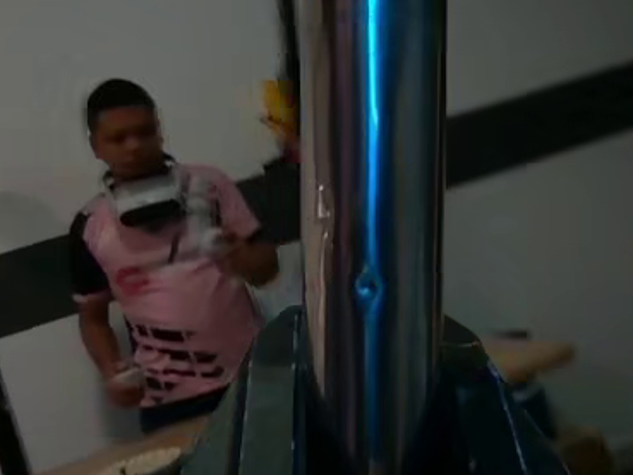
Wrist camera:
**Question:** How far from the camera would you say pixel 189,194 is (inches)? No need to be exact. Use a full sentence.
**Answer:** Measured from the camera, pixel 189,194 is 58 inches away.

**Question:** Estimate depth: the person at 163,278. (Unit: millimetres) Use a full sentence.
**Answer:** In this image, the depth of the person at 163,278 is roughly 1433 millimetres.

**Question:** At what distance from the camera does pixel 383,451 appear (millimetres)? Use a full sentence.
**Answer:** The estimated depth of pixel 383,451 from the camera is 75 millimetres.

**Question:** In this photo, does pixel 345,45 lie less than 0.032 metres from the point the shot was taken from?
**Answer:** No.

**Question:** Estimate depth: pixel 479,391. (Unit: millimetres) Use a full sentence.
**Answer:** The camera sees pixel 479,391 at a depth of 79 millimetres.

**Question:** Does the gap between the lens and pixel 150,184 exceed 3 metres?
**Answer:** No.

